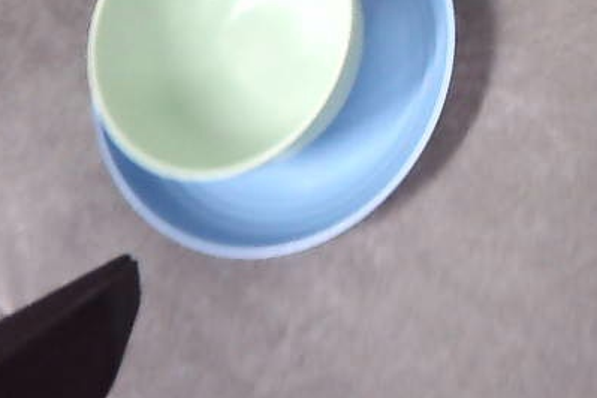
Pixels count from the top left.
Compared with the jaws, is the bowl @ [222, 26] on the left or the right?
The answer is left.
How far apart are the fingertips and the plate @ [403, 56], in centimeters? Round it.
It's 21cm.
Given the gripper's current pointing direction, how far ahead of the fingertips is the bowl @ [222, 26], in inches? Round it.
10in forward.
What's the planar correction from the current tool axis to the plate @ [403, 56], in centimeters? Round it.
Move the gripper 1cm right and 2cm down.
